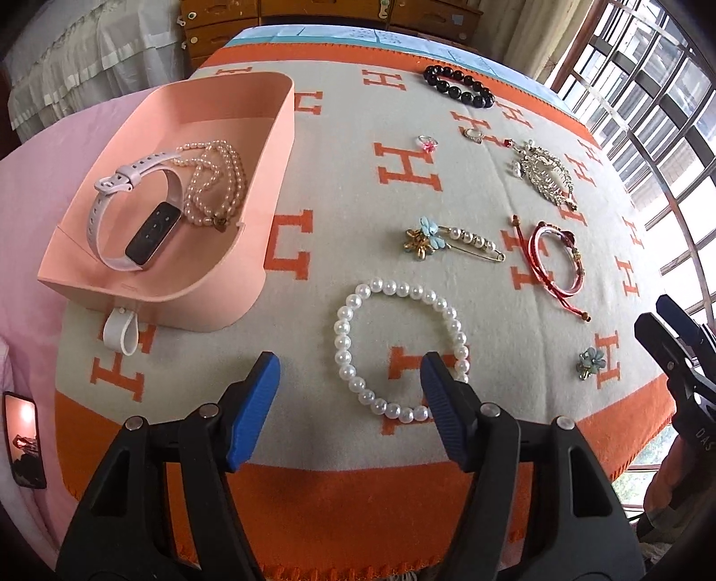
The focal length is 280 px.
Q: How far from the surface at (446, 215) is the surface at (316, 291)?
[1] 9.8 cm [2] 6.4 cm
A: [1]
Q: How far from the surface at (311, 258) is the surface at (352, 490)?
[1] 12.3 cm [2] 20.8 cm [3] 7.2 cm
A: [1]
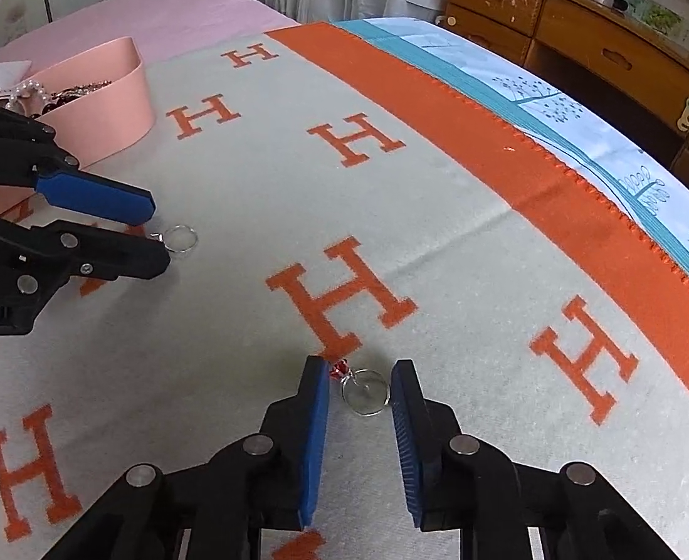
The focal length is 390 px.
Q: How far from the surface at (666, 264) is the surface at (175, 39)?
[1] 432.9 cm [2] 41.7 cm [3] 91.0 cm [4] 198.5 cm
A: [3]
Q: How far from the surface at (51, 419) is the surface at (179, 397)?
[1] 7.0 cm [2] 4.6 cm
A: [1]
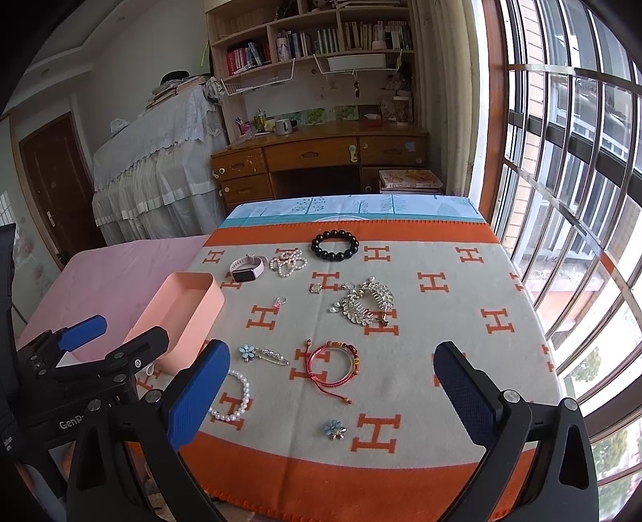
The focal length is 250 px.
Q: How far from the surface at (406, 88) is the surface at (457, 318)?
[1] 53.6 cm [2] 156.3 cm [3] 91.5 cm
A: [2]
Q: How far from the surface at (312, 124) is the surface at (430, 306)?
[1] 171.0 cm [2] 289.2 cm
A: [1]
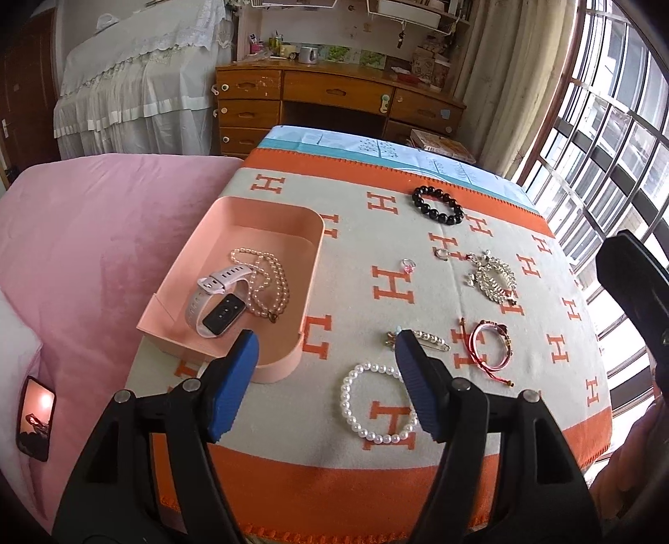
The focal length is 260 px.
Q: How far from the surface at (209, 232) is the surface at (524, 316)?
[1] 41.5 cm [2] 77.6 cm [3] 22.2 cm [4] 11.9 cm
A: [1]
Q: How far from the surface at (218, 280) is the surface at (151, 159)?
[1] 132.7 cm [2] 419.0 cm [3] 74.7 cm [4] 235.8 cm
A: [3]
